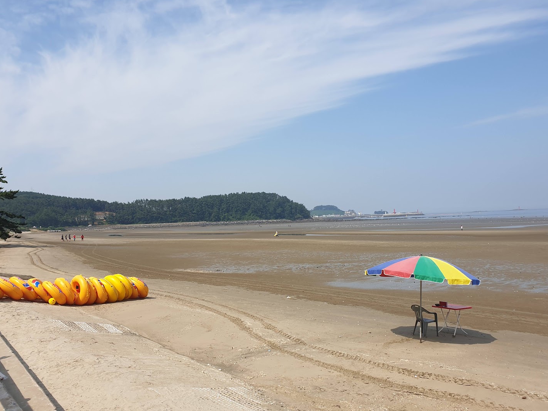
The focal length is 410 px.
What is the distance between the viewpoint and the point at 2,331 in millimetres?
8845

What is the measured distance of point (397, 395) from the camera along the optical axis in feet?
21.1

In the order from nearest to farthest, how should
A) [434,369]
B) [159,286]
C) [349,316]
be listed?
1. [434,369]
2. [349,316]
3. [159,286]

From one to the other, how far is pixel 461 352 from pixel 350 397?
3552 mm

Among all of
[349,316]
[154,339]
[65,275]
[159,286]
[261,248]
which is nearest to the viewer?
[154,339]

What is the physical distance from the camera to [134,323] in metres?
11.3

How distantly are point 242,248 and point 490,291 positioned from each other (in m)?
24.2

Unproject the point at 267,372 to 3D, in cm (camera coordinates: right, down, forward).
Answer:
(-12, 307, 746)

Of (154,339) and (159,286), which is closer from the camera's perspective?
(154,339)

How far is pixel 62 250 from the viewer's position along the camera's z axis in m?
39.9

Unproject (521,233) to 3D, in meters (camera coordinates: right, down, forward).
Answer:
(28.03, 3.21, 46.88)

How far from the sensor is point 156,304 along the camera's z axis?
522 inches

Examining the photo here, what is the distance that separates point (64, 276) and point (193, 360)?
15.2 metres

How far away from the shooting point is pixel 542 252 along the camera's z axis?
88.1 feet

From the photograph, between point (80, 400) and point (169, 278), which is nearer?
point (80, 400)

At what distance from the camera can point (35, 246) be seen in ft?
140

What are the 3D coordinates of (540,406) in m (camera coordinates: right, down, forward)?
(3.93, 2.99, 6.08)

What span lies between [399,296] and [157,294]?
907 cm

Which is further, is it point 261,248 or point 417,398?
point 261,248

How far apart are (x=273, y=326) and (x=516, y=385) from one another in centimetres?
550

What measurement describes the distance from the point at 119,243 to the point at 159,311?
41427 millimetres

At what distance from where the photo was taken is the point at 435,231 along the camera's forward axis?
5700 cm

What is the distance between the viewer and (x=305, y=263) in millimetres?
25243
